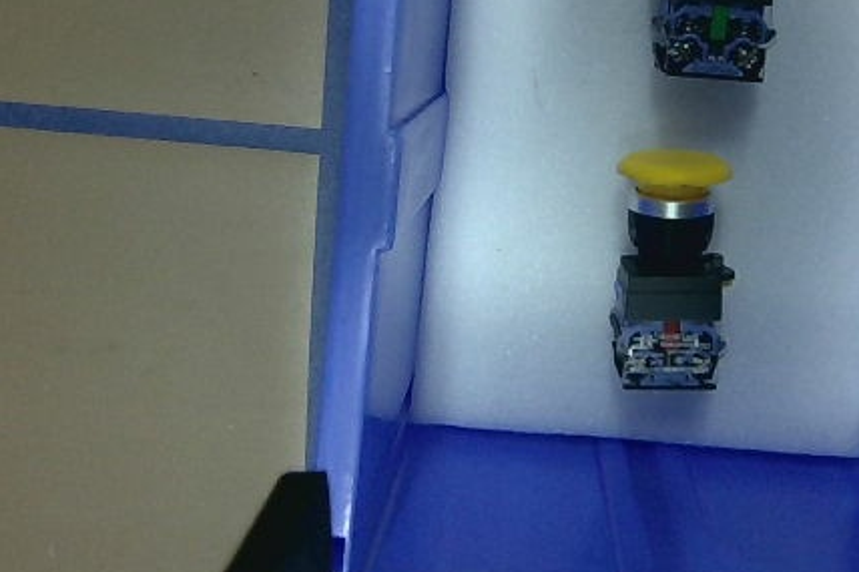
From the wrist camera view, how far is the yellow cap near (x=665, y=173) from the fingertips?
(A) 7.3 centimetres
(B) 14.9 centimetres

(B) 14.9 centimetres

